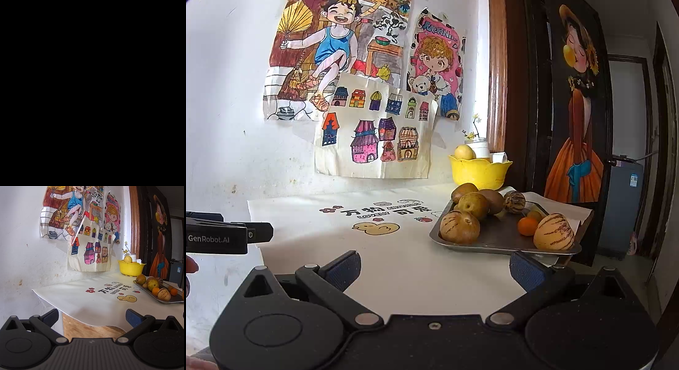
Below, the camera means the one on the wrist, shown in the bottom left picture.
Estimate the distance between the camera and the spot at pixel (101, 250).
0.587 meters

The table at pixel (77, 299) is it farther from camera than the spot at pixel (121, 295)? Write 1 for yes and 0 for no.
0

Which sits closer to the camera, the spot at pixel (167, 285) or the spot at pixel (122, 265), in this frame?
the spot at pixel (167, 285)

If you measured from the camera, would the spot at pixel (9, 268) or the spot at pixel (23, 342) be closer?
the spot at pixel (23, 342)

